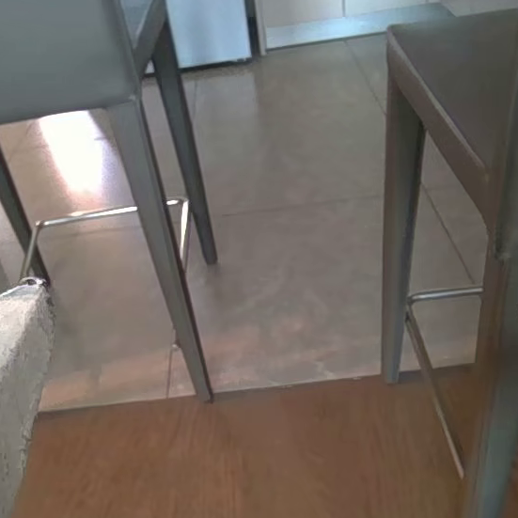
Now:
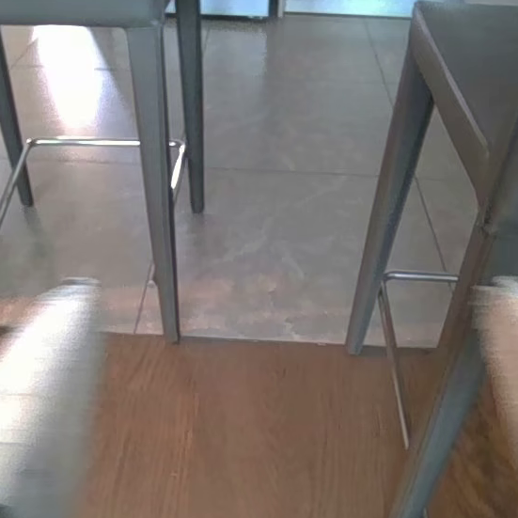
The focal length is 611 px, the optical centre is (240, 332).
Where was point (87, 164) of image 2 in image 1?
[98, 234]
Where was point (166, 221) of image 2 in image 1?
[177, 278]
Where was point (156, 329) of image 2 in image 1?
[188, 390]
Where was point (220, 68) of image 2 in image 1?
[213, 115]
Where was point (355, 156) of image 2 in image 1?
[360, 178]
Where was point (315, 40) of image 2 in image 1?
[301, 71]
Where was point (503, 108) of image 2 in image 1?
[495, 125]
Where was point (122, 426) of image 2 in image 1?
[168, 496]
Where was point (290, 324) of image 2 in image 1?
[321, 362]
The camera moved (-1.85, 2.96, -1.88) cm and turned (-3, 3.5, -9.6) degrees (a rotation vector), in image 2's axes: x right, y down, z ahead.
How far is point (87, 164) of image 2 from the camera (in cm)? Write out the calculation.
Match in image 1: (98, 234)
Lens distortion: small
Corrected for the turn = (98, 234) rotated by (3, -3.5, 9.6) degrees = (78, 173)
Disparity in x = 78 - 87 = -9 px, too small to triangulate
Depth ≈ 149.1 cm
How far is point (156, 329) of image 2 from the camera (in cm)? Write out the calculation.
Match in image 1: (188, 390)
Lens distortion: small
Corrected for the turn = (188, 390) rotated by (3, -3.5, 9.6) degrees = (144, 346)
Disparity in y = 346 - 329 = 17 px
Pixels from centre = 346 - 332 = 14 px
Depth = (focal length × move down - pixels from centre × move ahead) / disparity = (611 × 2.96 - 14 × (-1.88)) / 17 = (1808.56 - (-26.32)) / 17 = 1834.88 / 17 = 107.9 cm
